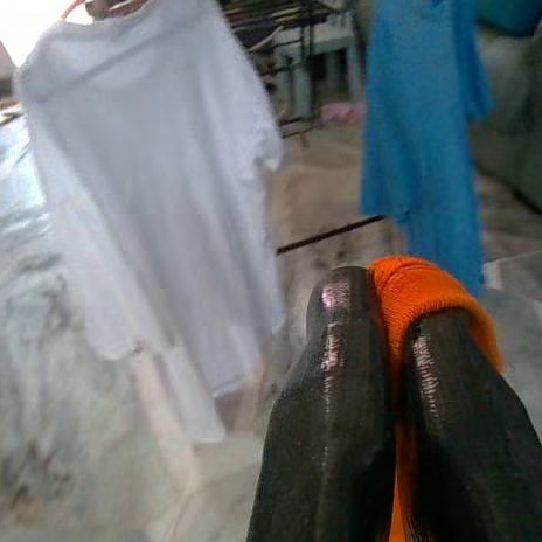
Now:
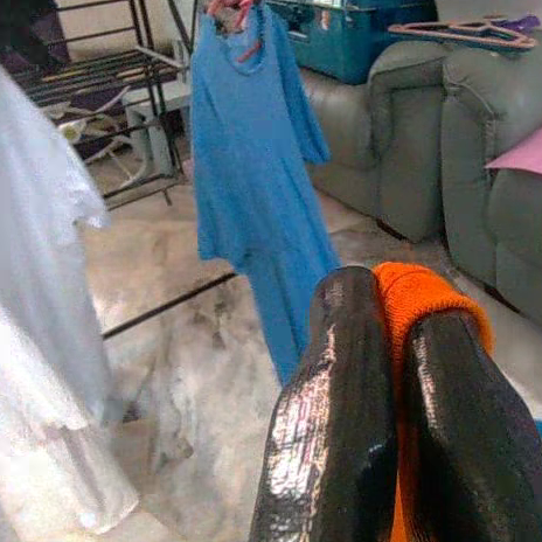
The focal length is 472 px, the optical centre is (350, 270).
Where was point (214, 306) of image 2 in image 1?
[335, 254]
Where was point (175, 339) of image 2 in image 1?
[296, 280]
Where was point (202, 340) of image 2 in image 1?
hidden
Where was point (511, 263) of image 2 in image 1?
out of view
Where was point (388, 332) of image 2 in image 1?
on the gripper
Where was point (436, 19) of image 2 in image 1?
out of view
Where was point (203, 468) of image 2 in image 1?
hidden
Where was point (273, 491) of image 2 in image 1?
on the gripper
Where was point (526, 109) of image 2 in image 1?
out of view
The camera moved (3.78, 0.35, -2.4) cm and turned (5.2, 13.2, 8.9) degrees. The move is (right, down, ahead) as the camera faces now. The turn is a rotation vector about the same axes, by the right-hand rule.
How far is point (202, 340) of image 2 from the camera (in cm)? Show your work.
Same point in image 1: hidden, so can't triangulate
Depth by eye ≈ 112.5 cm
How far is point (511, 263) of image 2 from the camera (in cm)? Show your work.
Same point in image 1: out of view, so can't triangulate
Depth by eye ≈ 100.9 cm
